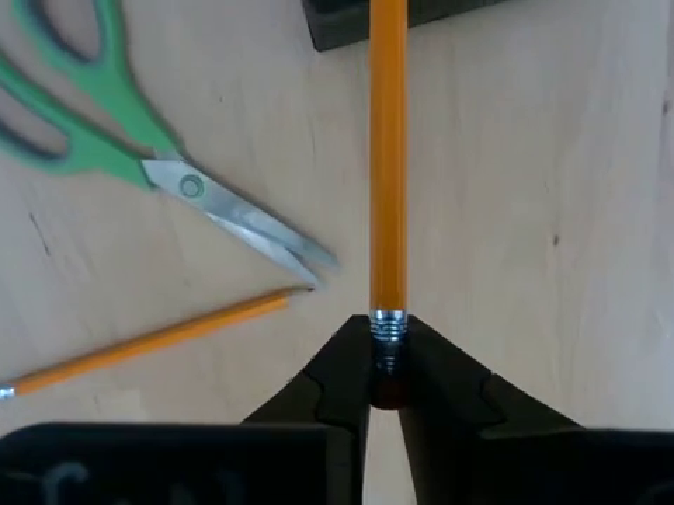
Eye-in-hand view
[request] The orange pencil at (x=388, y=155) is how far from pixel (x=146, y=31), in millimetres? Roughly is fine.
[reply] 157 mm
[request] Distance from pixel (x=329, y=243) to pixel (x=597, y=282), in millimetres? Roughly is fine.
[reply] 142 mm
[request] Tell me the distance from the viewpoint to pixel (x=193, y=220). Measure in millimetres. Roughly is fine.
[reply] 221 mm
